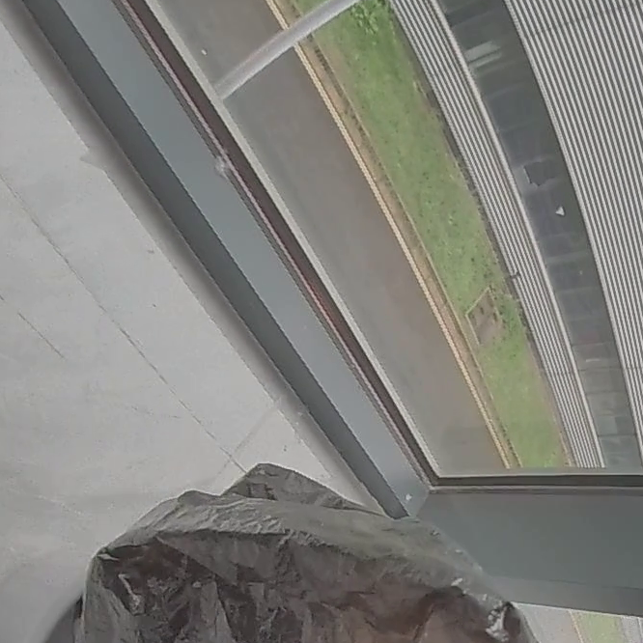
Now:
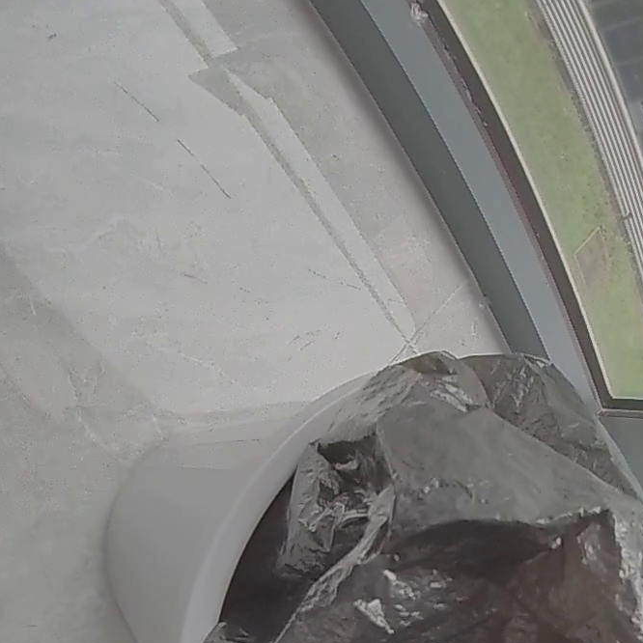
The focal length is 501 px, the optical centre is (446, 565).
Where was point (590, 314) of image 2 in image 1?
[405, 408]
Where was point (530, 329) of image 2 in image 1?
[343, 427]
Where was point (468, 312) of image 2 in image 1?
[288, 420]
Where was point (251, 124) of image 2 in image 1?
[79, 288]
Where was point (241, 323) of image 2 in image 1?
[79, 462]
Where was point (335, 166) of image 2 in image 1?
[155, 313]
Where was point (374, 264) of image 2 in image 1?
[194, 394]
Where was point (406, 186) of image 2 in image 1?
[223, 320]
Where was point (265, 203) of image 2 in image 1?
[93, 356]
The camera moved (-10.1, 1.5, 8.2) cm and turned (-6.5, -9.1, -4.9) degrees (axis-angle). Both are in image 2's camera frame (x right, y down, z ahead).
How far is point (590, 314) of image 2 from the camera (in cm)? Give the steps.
Same point in image 1: (405, 408)
Lens distortion: too large to triangulate
Estimated depth ≈ 54.0 cm
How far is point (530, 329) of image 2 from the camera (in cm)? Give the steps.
Same point in image 1: (343, 427)
Lens distortion: too large to triangulate
Estimated depth ≈ 51.0 cm
